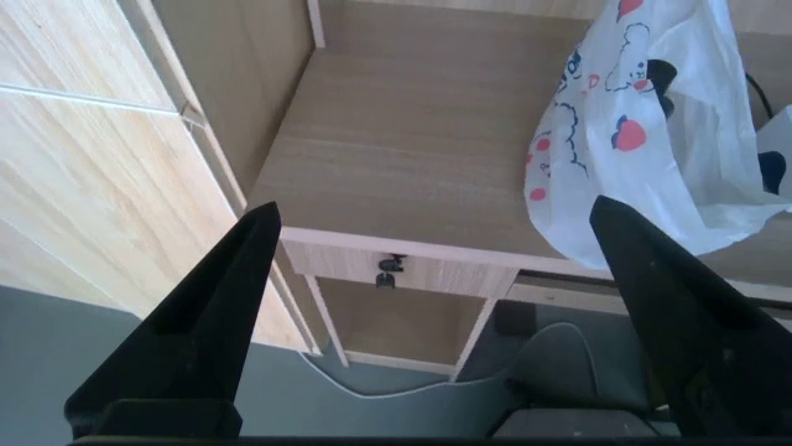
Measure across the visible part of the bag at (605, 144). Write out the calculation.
Actual size ~ 25.2 cm
Opposite edges: (526, 171), (747, 96)
Apparent size = sqrt((747 - 526)**2 + (171 - 96)**2) = 233 px
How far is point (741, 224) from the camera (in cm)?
36.8
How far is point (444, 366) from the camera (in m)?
0.973
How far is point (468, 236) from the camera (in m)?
0.441
